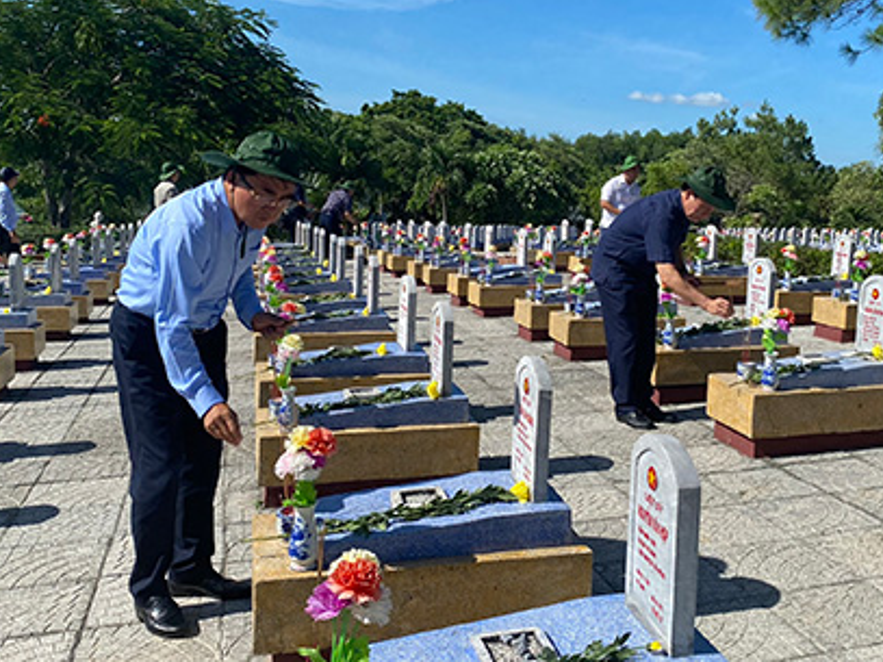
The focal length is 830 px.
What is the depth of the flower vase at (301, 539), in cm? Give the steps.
Edge pixels: (303, 507), (302, 571)
Physical size ≈ 24.6 cm
Size in the image = √((303 − 302)² + (571 − 507)²) = 64 px
Depth = focal length × physical size / size in the image = 830 × 24.6 / 64 = 319.0 cm
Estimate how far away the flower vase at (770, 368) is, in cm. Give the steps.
Edge pixels: (769, 351), (770, 390)
Physical size ≈ 27.2 cm
Size in the image = √((770 − 769)² + (390 − 351)²) = 39 px
Depth = focal length × physical size / size in the image = 830 × 27.2 / 39 = 578.9 cm
